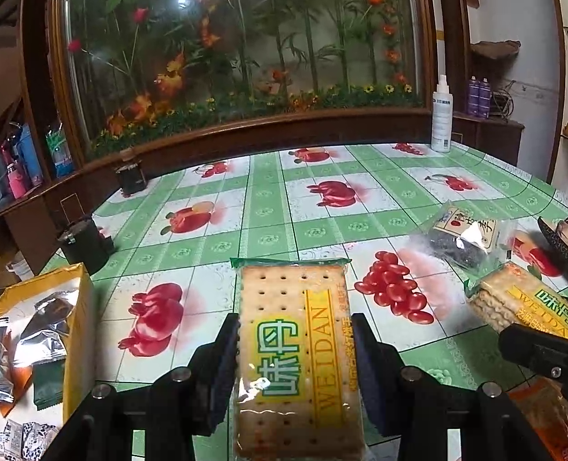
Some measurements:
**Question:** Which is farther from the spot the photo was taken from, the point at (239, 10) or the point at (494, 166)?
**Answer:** the point at (239, 10)

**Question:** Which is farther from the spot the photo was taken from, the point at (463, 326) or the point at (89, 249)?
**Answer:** the point at (89, 249)

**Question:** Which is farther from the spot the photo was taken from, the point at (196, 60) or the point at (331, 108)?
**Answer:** the point at (331, 108)

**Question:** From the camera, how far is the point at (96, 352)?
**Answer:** about 18.8 cm

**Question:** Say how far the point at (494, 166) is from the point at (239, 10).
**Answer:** about 116.0 cm

